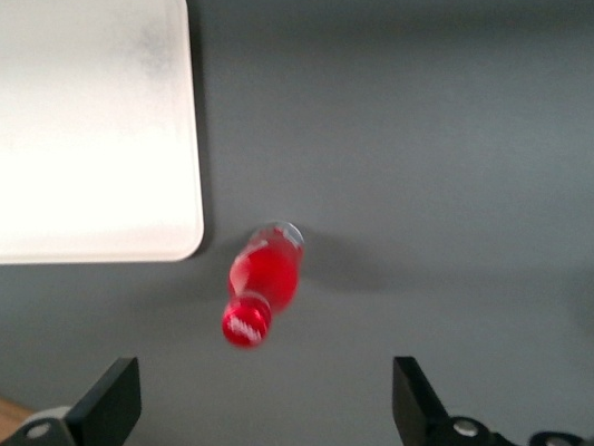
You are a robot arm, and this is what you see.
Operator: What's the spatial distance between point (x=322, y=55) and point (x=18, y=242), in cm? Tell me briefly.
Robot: It comes to 35.3 cm.
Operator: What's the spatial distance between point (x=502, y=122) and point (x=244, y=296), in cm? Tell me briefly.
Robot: It comes to 29.1 cm.
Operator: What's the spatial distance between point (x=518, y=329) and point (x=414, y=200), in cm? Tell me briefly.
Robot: It comes to 17.1 cm.
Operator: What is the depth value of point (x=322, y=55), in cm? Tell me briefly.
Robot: Approximately 38.7 cm.
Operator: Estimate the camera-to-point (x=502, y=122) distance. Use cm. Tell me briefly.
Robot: 39.4 cm, roughly.
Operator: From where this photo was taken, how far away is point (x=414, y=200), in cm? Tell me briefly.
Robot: Approximately 41.0 cm.
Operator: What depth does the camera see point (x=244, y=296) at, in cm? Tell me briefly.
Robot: It's 26.2 cm away.
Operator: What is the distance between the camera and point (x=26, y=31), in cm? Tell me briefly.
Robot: It's roughly 38.8 cm from the lens.
